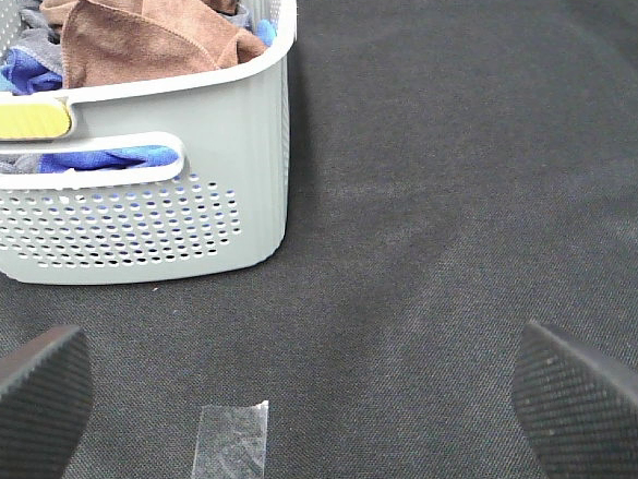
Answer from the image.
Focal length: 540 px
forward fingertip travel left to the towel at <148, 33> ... 36.6cm.
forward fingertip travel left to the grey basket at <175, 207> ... 23.5cm.
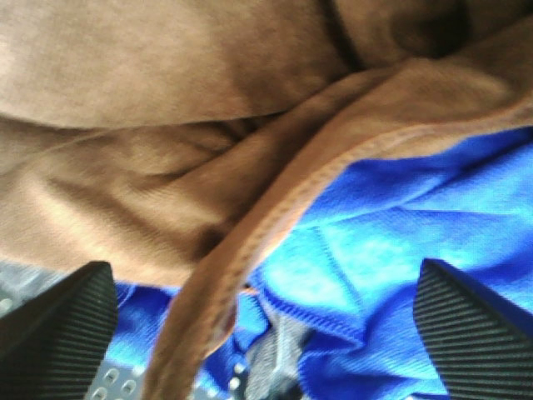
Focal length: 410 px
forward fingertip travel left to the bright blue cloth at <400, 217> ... 3.4cm.
